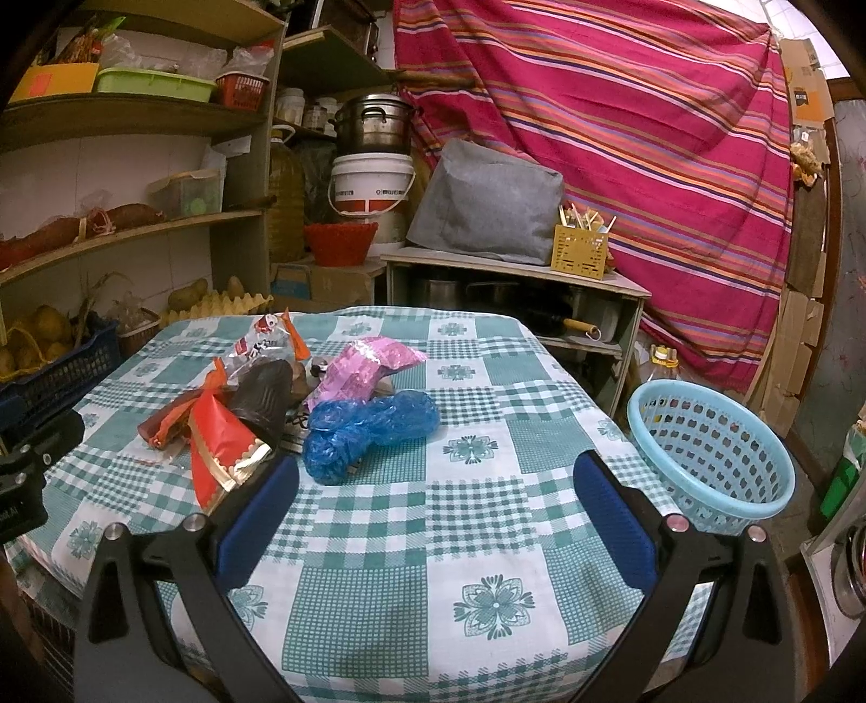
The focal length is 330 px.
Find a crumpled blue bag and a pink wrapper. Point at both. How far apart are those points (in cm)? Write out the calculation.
Crumpled blue bag: at (368, 427), depth: about 25.7 cm
Pink wrapper: at (368, 365), depth: about 28.8 cm
Difference in the image plane: about 4.8 cm
Depth difference = 28.8 - 25.7 = 3.1 cm
Total distance = sqrt(difference in the image plane^2 + depth difference^2) = sqrt(4.8^2 + 3.1^2) = 5.7 cm
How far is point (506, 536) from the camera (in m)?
0.204
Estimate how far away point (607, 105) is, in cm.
85.7
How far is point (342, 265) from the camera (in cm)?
93.1
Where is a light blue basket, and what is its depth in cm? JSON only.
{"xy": [709, 453], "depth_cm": 35.0}
